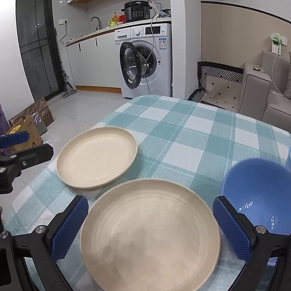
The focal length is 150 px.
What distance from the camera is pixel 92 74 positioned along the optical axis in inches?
77.42

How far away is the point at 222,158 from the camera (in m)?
0.319

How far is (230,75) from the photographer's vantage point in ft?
4.568

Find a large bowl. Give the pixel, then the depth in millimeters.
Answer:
(267, 201), 188 millimeters

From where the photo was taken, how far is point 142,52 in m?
1.267

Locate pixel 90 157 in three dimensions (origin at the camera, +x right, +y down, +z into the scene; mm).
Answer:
(-133, 28, 351)

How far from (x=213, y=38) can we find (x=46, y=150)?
1.852 metres

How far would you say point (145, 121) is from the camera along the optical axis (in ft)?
1.514

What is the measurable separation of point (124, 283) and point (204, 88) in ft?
6.361

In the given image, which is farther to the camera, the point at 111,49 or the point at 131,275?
the point at 111,49

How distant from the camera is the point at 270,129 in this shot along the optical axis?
0.393 m

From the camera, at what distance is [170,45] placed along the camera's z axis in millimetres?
1135

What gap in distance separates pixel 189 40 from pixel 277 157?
1264 mm

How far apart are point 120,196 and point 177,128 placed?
0.844ft

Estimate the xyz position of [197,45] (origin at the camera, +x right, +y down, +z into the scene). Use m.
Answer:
(0.528, -1.069, 1.282)

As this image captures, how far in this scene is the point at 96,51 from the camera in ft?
5.419

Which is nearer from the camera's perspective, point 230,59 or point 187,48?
point 187,48

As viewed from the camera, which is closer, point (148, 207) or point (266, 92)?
point (148, 207)
